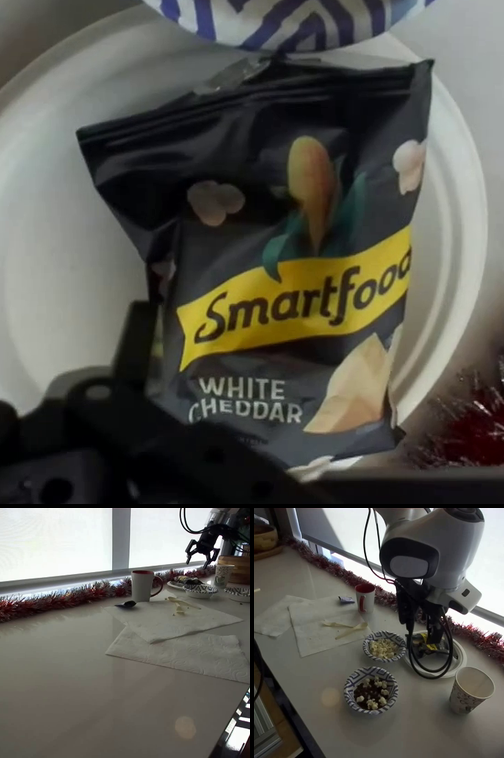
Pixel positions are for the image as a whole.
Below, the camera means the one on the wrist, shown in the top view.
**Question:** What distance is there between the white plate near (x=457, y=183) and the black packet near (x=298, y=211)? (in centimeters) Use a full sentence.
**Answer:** A string stretched from the white plate near (x=457, y=183) to the black packet near (x=298, y=211) would measure 10.2 centimeters.

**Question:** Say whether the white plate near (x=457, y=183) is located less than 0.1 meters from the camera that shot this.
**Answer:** No.

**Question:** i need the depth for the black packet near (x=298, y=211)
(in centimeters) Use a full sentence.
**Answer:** The black packet near (x=298, y=211) lies at roughly 20.8 centimeters from the camera.

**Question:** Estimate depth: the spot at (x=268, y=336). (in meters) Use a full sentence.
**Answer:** In this image, the depth of the spot at (x=268, y=336) is roughly 0.219 meters.

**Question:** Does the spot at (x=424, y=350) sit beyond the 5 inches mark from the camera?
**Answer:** Yes.

